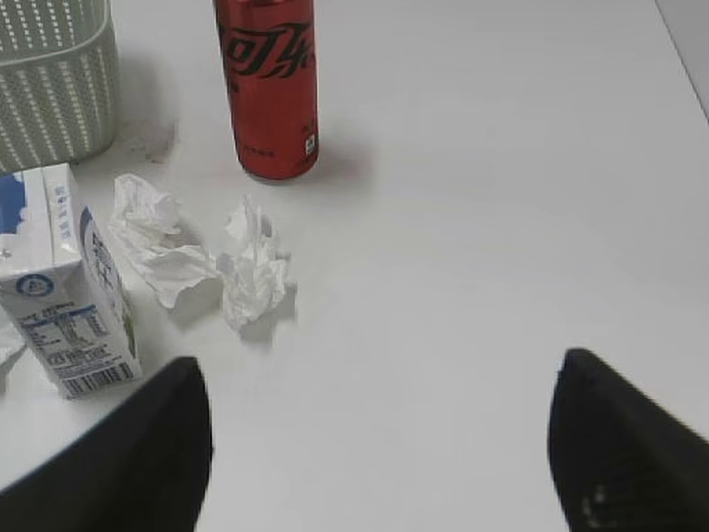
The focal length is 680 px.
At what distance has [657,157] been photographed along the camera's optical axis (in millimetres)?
488

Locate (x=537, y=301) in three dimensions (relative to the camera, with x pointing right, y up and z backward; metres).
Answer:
(0.112, -0.022, -0.410)

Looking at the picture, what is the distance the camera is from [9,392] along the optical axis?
368 mm

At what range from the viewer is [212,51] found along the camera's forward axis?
1.792 ft

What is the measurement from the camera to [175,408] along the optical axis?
4.06 inches

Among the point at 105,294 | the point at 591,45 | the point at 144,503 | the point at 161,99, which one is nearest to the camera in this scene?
the point at 144,503

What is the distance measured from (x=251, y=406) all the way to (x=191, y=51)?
0.311 metres

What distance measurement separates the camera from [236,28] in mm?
375

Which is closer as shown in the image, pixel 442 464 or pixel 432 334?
pixel 442 464

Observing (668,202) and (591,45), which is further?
(591,45)

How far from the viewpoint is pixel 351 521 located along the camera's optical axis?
1.081 ft

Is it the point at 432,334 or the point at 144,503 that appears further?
the point at 432,334

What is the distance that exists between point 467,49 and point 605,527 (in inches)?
20.23

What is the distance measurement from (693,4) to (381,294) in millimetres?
375

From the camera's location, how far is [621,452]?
3.55 inches

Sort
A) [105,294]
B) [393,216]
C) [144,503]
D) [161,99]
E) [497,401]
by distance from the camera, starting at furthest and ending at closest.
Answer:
1. [161,99]
2. [393,216]
3. [497,401]
4. [105,294]
5. [144,503]

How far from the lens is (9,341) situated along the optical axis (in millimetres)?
379

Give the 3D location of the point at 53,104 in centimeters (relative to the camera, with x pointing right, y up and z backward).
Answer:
(-17.8, 9.6, -41.7)

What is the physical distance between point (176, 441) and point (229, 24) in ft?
1.038

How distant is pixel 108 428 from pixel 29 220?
0.785ft

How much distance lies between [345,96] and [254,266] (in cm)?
19.2

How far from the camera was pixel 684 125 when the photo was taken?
509 mm

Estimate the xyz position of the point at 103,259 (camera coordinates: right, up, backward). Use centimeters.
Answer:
(-12.6, 0.3, -35.0)
